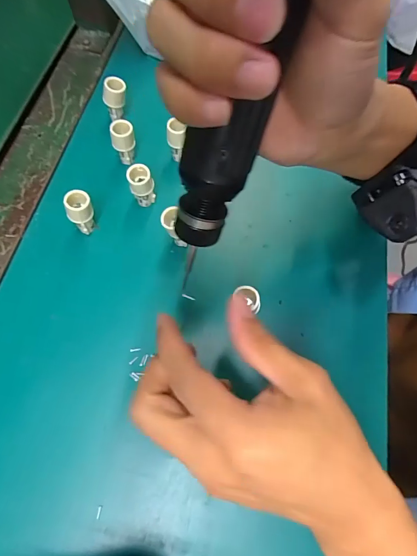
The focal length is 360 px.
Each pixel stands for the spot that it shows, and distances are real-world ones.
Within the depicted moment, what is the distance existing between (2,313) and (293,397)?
0.226 m

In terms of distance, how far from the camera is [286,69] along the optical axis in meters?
0.138

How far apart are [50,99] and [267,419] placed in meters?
0.366

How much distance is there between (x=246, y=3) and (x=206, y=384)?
14.8 centimetres

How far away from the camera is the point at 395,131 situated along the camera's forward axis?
0.189 metres

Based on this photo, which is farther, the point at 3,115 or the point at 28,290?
the point at 3,115

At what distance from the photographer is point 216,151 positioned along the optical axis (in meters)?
0.143

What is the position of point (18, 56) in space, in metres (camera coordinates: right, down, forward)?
(-0.216, -0.252, 0.395)

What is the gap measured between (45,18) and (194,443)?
529mm

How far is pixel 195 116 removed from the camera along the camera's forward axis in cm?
12.9

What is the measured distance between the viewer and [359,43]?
11.7 centimetres

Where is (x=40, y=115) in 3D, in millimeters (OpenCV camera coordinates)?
(-168, -163, 351)

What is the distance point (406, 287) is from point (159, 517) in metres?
0.279

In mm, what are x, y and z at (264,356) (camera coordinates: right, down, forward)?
(28, 38, 180)

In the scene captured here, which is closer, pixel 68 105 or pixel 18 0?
pixel 68 105

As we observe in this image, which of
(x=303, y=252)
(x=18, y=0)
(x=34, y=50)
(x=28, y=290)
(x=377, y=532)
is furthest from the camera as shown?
(x=18, y=0)

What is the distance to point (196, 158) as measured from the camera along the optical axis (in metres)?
0.147

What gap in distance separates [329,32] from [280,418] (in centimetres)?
15.1

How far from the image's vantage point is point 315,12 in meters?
0.113

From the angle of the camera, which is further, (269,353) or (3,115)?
(3,115)

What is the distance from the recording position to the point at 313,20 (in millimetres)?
115

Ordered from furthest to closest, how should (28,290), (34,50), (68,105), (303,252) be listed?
(34,50), (68,105), (303,252), (28,290)

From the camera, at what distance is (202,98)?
0.123 meters
